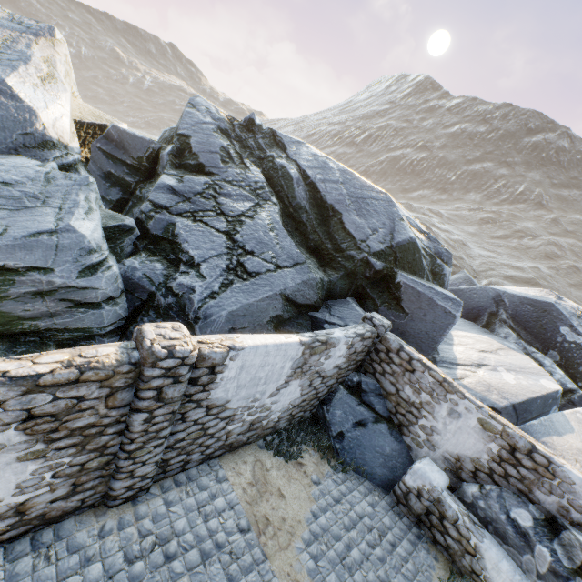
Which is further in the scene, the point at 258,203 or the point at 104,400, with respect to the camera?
the point at 258,203

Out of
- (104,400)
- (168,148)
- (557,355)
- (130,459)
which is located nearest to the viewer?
(104,400)

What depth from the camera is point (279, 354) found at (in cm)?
562

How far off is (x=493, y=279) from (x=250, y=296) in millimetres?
32552

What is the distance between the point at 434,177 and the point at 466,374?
2810 inches

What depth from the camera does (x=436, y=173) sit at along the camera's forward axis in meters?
68.8

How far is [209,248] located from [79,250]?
305cm

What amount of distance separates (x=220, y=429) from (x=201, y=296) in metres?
3.23

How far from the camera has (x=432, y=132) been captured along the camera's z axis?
76.8 metres

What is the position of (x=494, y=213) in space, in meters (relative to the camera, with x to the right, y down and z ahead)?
(38.39, -14.69, 54.97)

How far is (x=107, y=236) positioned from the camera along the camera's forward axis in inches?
330

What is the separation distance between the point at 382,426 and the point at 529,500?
313 cm

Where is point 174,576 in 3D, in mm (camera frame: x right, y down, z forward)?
(-1749, 4267, 4355)

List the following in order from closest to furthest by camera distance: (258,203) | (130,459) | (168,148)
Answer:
(130,459)
(258,203)
(168,148)

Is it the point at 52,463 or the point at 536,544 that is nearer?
the point at 52,463

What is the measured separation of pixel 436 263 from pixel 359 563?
1146cm

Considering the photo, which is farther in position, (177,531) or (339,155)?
(339,155)

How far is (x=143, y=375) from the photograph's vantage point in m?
3.77

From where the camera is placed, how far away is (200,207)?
946cm

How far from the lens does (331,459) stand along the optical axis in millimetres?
7387

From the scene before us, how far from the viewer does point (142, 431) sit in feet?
13.9

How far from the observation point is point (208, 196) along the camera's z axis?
32.4ft

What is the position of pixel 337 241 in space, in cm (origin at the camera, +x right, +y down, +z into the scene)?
(174, -184, 1080)
